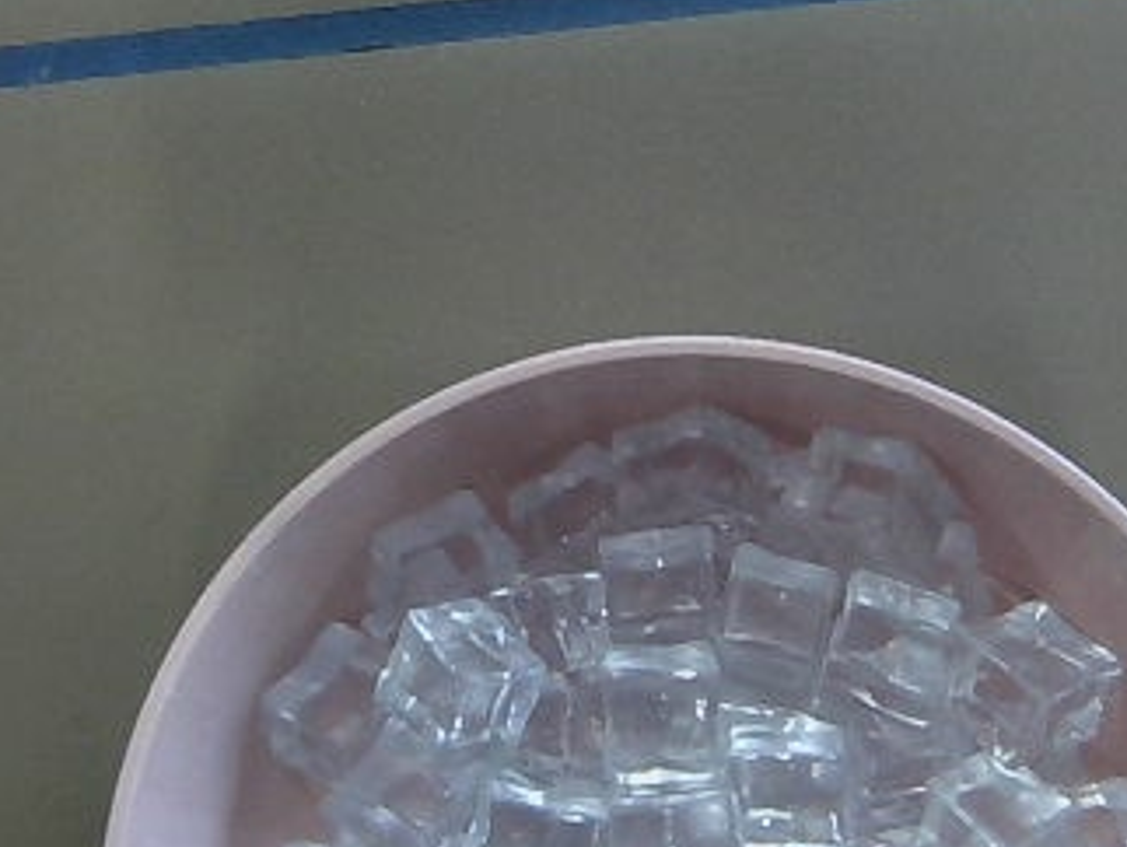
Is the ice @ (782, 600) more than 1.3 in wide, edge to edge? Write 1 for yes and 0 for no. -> 0
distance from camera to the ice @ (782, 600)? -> 313 mm
